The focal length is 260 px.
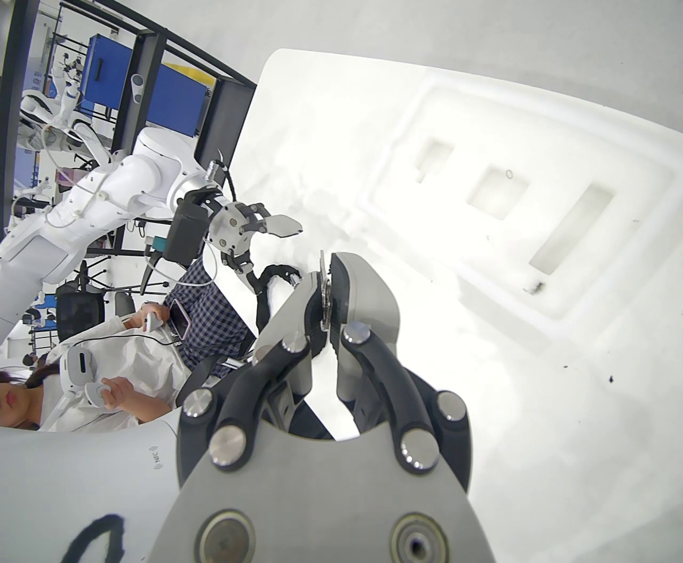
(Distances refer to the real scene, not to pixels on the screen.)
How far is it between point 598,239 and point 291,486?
0.329m

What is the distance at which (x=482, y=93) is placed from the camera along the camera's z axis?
28.7 cm

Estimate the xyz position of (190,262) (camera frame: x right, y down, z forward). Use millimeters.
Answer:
(-171, -12, 299)

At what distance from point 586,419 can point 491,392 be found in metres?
0.098

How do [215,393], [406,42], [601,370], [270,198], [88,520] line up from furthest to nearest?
[406,42] > [270,198] > [88,520] > [601,370] > [215,393]

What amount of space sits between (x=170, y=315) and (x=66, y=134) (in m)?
2.916

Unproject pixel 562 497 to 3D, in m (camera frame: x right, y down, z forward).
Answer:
(0.268, 0.262, 0.259)

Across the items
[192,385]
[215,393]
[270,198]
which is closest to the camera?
[215,393]

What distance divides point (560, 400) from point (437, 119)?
37.1cm

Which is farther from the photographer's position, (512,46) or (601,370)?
(512,46)

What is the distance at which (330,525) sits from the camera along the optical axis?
0.154 ft

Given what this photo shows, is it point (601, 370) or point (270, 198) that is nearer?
point (601, 370)

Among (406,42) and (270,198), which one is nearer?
(270,198)

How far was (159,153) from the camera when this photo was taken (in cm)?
34.6

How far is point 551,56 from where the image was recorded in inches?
27.55

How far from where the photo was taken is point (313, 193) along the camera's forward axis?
494mm

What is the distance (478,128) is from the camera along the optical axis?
29.4cm

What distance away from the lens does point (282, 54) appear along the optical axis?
551 mm

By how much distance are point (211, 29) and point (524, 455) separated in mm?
3084

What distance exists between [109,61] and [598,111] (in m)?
2.311

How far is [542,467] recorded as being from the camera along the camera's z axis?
0.273 meters

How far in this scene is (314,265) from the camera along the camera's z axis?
0.492 metres

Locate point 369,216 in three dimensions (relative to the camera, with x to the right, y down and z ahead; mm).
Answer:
(58, -93, 420)
